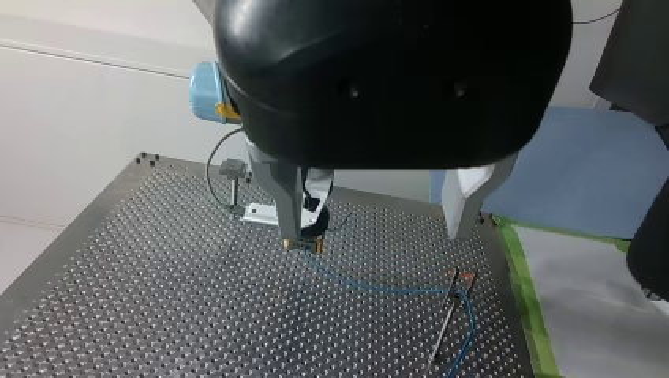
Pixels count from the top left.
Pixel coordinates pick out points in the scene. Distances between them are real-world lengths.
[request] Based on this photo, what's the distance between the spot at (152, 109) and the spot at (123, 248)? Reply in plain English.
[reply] ~84 centimetres
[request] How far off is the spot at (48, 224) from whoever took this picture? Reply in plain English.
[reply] The depth is 180 centimetres.
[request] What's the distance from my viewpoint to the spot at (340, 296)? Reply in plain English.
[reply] Estimated at 79 centimetres.
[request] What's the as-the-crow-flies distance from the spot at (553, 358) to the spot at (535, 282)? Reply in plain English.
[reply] Somewhere around 19 centimetres.
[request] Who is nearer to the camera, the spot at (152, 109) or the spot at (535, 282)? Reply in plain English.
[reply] The spot at (535, 282) is in front.
